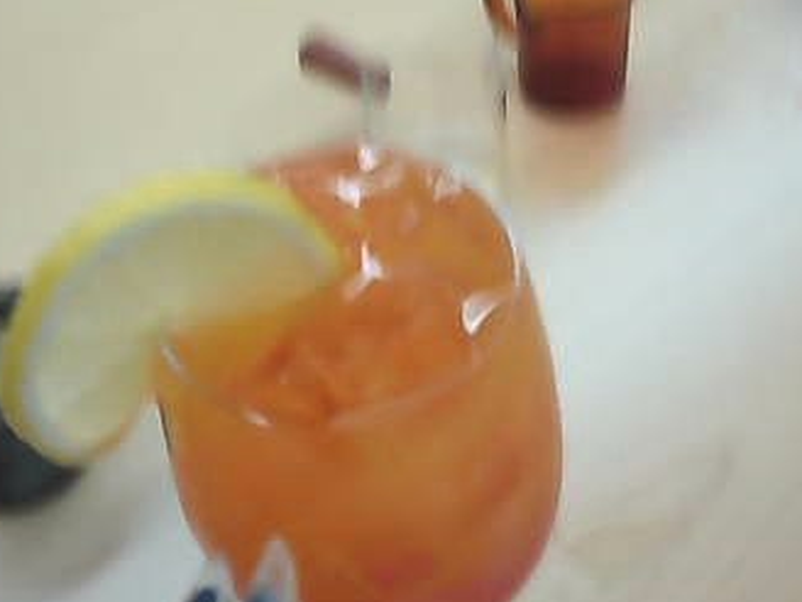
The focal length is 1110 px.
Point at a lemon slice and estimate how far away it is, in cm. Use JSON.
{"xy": [187, 248], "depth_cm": 17.3}
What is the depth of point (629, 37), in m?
0.55
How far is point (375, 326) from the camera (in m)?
0.18
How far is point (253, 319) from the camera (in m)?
0.18
